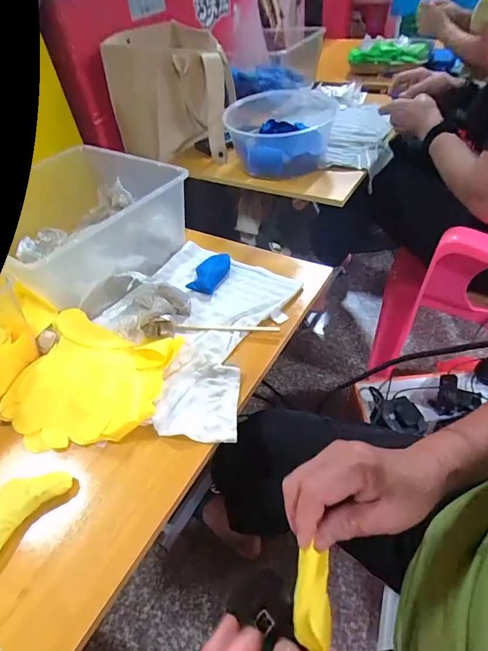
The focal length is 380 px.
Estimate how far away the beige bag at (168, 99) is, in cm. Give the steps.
Edges: (169, 20), (169, 162)
Actual size: about 31.5 cm
Apparent size = 162 - 20 = 142 px
Distance = focal length * actual size / apparent size = 380 * 31.5 / 142 = 84.3 cm
